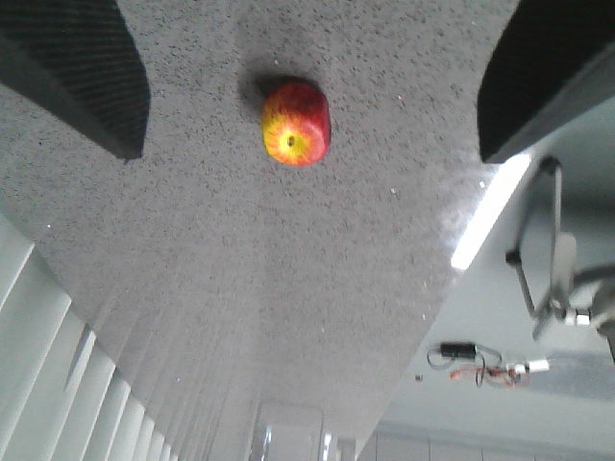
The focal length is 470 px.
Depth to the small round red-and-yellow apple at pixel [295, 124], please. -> Approx. 433 millimeters.
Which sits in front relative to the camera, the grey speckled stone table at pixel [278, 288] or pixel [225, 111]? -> Pixel [225, 111].
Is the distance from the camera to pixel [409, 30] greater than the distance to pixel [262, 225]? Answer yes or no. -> No.
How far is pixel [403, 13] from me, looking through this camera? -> Approx. 402 millimeters.
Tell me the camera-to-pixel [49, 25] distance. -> Approx. 80 millimeters.
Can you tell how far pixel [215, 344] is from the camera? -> Approx. 998 millimeters.
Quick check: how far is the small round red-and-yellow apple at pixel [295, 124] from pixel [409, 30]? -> Approx. 126 millimeters.
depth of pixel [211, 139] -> Approx. 543 millimeters.
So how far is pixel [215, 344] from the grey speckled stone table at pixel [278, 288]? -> Approx. 290 millimeters.
